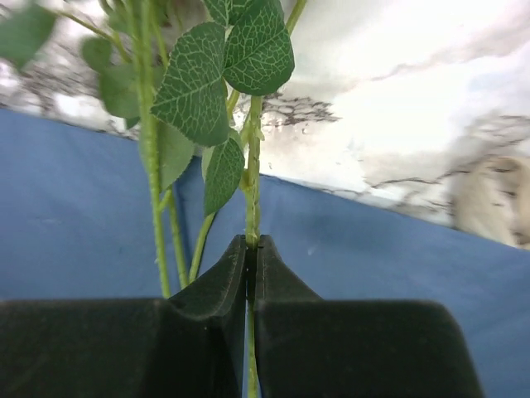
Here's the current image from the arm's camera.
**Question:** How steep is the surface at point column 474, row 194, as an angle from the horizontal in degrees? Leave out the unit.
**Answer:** 0

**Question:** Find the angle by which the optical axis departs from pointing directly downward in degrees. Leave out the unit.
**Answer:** 14

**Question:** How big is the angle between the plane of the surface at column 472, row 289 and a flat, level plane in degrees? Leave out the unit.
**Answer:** 3

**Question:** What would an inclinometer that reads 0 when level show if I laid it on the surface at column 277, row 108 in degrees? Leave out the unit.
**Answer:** 0

